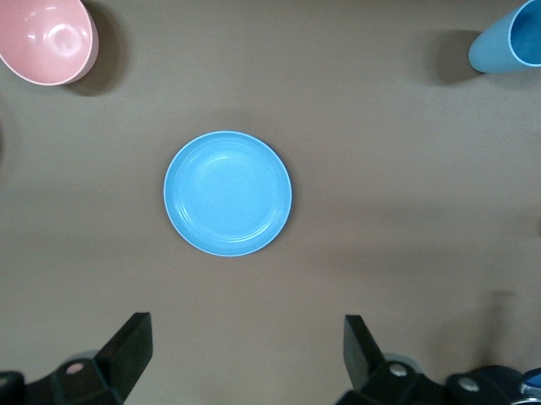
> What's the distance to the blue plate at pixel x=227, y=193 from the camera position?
0.525 meters
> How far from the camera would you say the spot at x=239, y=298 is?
0.567 meters
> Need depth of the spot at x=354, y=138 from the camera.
0.509 meters
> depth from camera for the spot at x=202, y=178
0.520 meters
